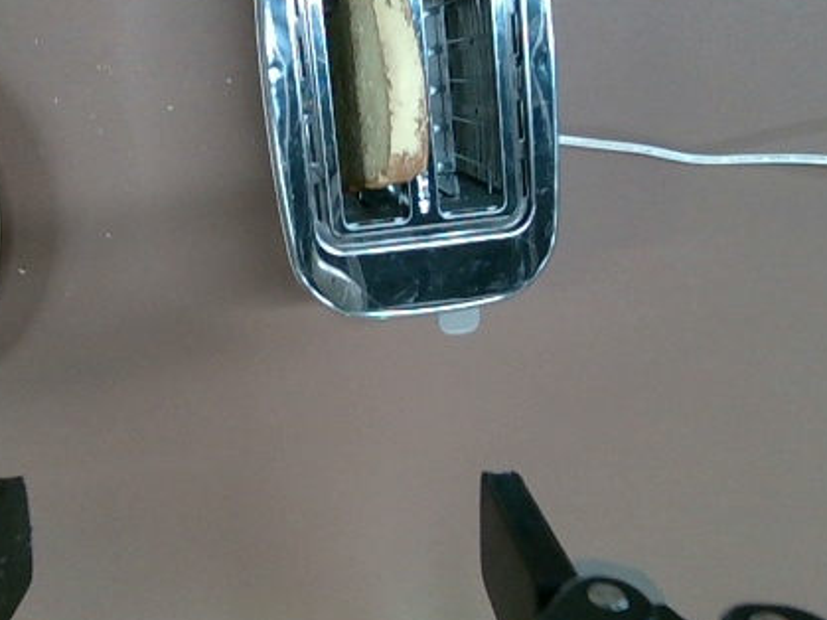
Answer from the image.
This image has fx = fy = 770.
> Does the toaster @ (423, 275) sit on the left-hand side of the gripper in this picture?
Nope
> If the gripper moves 50 centimeters in the direction it points, is it still short of the toaster @ (423, 275), or not?
Nope
